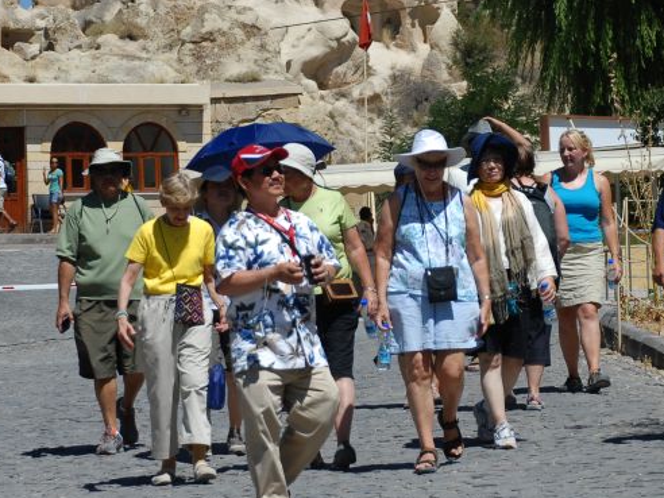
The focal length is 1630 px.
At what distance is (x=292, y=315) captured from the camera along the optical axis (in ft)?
23.2

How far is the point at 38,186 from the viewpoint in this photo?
165ft

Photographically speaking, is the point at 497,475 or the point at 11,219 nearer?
the point at 497,475

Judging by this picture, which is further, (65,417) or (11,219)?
(11,219)

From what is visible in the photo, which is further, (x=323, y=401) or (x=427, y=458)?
(x=427, y=458)

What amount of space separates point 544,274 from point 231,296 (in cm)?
320

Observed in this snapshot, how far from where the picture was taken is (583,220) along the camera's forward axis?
12093 mm

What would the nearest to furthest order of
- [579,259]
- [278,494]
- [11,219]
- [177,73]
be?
[278,494] → [579,259] → [11,219] → [177,73]

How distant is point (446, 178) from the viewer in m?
8.70

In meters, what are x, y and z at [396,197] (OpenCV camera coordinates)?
(0.34, -0.27, 8.57)

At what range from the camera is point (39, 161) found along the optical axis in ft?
166

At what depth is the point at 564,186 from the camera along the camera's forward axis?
481 inches

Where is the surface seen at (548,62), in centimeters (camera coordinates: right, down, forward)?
(434, -374, 3253)

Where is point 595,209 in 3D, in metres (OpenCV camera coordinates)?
(1.97, -0.29, 12.10)

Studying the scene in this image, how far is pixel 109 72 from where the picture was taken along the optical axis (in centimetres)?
6348

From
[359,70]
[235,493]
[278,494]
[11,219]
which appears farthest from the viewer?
[359,70]

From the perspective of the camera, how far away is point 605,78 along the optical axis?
1278 inches

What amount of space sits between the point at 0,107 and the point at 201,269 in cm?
4214

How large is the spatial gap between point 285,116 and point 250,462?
172 feet

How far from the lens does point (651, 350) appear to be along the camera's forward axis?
14542 millimetres

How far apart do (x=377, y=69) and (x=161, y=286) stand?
68.1m

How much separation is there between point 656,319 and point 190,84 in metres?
36.4

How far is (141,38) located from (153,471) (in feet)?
206
